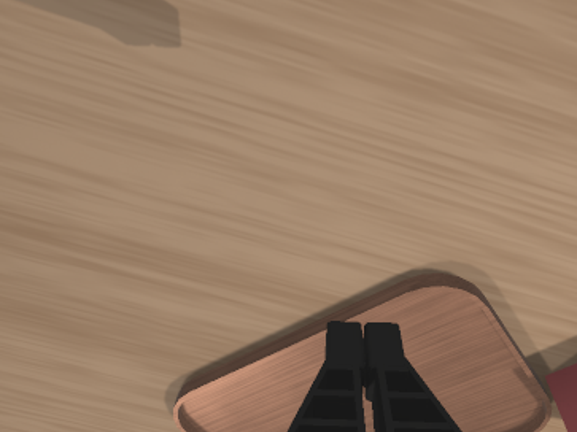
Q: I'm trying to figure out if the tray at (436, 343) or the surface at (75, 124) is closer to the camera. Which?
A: the surface at (75, 124)
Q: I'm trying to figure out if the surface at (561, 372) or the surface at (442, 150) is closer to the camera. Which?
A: the surface at (442, 150)
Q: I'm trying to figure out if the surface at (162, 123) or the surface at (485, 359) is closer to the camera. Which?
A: the surface at (162, 123)
